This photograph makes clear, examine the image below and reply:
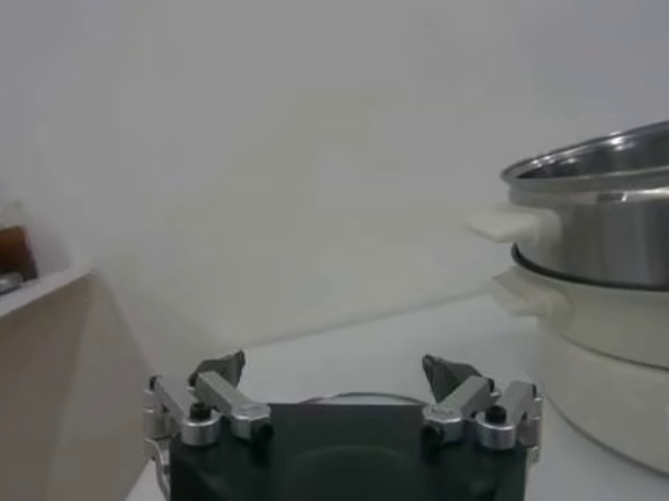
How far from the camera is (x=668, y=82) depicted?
2.141ft

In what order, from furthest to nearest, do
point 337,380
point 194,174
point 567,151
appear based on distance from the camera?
point 194,174 → point 337,380 → point 567,151

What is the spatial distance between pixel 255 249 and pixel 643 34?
0.65m

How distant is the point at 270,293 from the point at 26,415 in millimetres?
528

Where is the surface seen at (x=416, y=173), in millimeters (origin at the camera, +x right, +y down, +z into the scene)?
(125, -118, 696)

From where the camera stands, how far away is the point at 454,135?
0.68 m

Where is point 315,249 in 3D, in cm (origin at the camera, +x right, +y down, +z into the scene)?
(-3.2, -0.1, 72.5)

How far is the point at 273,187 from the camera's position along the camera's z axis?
70.0 centimetres

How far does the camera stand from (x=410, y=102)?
0.67 metres

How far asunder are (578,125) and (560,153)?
0.820 ft

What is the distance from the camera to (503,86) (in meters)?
0.67

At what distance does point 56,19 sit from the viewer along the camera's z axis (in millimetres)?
640

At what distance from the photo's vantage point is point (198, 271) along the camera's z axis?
73.5cm

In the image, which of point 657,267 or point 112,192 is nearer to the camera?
point 657,267

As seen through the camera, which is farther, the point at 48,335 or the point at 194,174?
the point at 48,335

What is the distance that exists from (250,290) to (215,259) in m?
0.08

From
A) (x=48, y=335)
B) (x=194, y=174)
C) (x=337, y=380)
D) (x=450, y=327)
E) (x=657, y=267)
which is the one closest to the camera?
(x=657, y=267)

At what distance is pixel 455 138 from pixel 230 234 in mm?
381

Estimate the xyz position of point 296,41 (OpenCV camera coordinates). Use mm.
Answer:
(-56, -304, 650)

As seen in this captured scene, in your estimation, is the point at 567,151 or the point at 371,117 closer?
the point at 567,151

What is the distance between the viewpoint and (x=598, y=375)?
13.58 inches

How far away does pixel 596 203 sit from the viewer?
295 mm

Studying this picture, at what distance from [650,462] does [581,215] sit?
0.19 meters
